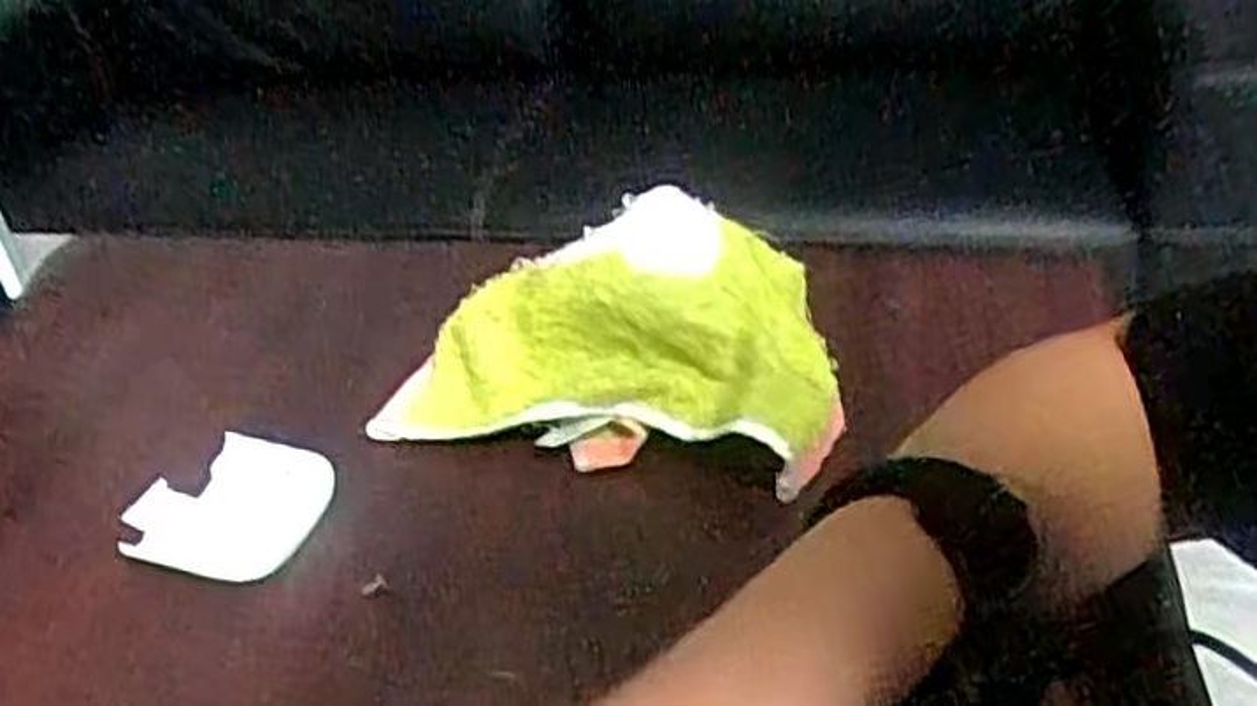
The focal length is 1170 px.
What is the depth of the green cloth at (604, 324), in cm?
52.6
